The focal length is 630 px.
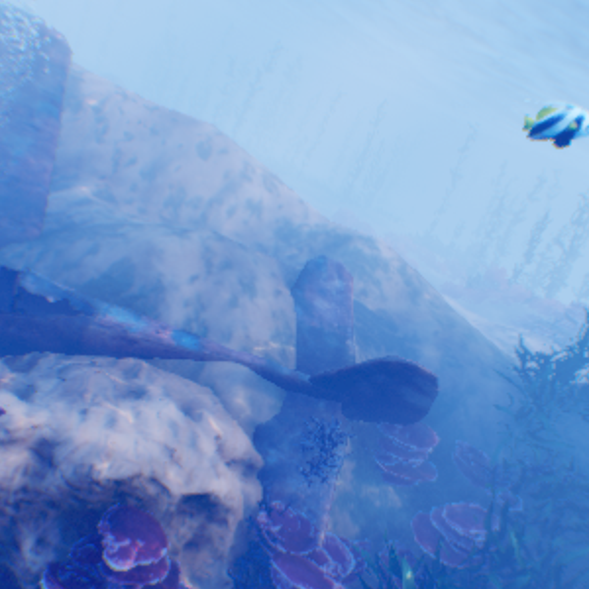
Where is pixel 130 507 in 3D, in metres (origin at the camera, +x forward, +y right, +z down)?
(6.54, -1.66, 2.23)

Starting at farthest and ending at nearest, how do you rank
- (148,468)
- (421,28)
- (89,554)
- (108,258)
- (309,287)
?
(421,28) → (309,287) → (108,258) → (148,468) → (89,554)

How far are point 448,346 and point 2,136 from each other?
28.8 ft

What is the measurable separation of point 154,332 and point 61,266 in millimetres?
2139

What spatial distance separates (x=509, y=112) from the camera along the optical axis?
58.7 metres

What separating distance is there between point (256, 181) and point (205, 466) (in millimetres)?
8843

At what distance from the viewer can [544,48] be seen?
1293 inches

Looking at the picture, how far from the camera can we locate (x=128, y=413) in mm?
7315

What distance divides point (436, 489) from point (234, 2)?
79455 mm

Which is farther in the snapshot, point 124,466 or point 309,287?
point 309,287

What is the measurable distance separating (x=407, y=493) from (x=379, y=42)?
173 ft

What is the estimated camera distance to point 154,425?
728 centimetres

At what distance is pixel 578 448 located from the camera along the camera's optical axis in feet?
34.9

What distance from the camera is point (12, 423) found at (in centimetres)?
648

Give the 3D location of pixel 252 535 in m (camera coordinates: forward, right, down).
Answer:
(7.83, -0.51, 3.09)

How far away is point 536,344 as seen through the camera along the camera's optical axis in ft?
59.8

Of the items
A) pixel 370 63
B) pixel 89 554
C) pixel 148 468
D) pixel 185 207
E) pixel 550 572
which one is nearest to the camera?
pixel 89 554

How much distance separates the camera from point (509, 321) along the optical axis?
25.0 metres

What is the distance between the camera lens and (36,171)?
37.6 feet

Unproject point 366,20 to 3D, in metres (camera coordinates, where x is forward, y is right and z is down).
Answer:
(49.83, 5.79, -20.46)

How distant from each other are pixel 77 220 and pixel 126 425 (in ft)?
18.5

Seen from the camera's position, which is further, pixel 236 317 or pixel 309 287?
pixel 309 287
